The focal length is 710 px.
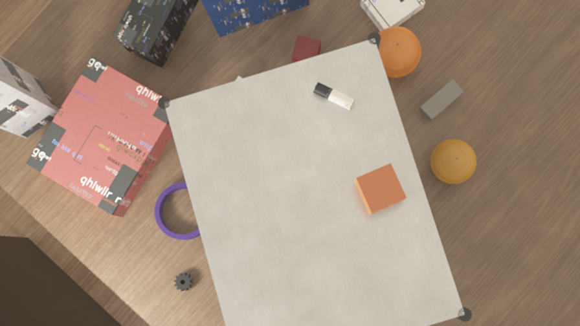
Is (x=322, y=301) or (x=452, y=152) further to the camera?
(x=452, y=152)

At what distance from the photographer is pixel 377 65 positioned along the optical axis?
878 millimetres

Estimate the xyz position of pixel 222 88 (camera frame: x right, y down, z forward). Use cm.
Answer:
(-8.4, -9.3, 88.6)

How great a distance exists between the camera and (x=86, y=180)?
1.119 meters

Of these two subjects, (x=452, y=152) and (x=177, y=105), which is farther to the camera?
(x=452, y=152)

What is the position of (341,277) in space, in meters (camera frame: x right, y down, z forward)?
(0.061, 0.136, 0.847)

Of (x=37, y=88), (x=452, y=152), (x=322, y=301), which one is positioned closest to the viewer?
(x=322, y=301)

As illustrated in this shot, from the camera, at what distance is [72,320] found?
1.646 metres

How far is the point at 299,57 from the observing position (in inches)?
45.25

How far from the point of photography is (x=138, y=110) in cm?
112.9

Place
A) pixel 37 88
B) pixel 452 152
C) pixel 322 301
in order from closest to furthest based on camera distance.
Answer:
pixel 322 301 → pixel 452 152 → pixel 37 88

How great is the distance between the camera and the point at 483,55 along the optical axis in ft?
3.843

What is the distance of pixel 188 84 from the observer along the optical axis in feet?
3.921

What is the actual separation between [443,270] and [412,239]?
0.169ft

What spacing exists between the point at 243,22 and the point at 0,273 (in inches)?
32.77

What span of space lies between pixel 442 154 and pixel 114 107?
52.0 centimetres

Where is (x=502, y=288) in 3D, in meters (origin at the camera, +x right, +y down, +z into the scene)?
(0.335, 0.197, 1.120)

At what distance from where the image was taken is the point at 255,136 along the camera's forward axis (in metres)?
0.876

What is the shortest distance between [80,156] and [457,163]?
1.928 feet

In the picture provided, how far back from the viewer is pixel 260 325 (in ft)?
2.772

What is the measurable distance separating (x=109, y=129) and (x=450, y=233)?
566 mm

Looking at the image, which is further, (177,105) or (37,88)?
(37,88)

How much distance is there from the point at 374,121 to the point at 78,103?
517 mm
